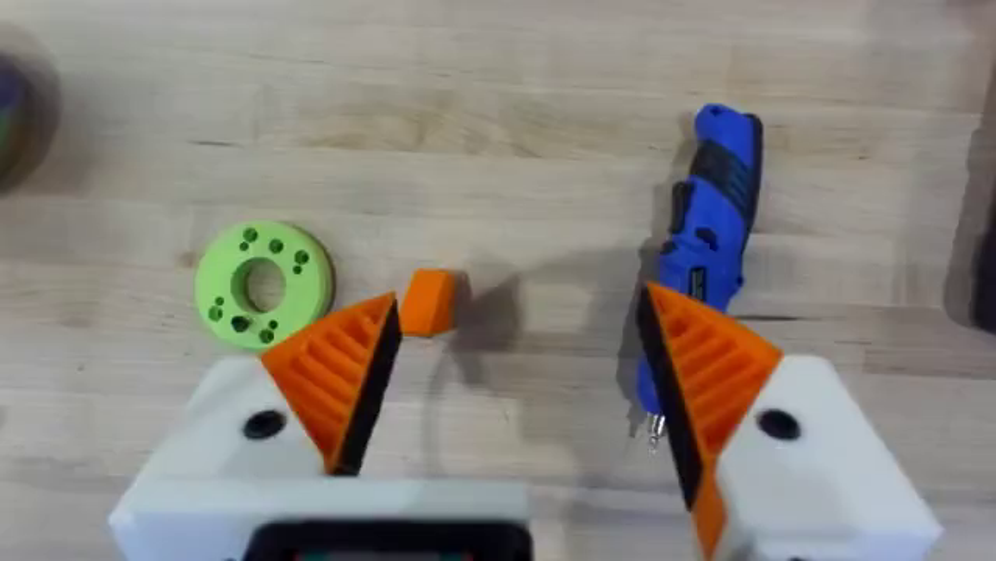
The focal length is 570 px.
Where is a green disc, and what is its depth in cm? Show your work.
Location: (254, 242)
Edge pixels: (200, 315), (321, 247)
Size in the image = √((321 − 200)² + (315 − 247)²) = 139 px
Real size ≈ 9.2 cm
Distance from the camera = focal length × real size ÷ size in the image = 570 × 9.2 ÷ 139 = 37.7 cm
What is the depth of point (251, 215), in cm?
40.6
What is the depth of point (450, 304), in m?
0.37
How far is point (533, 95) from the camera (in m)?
0.41
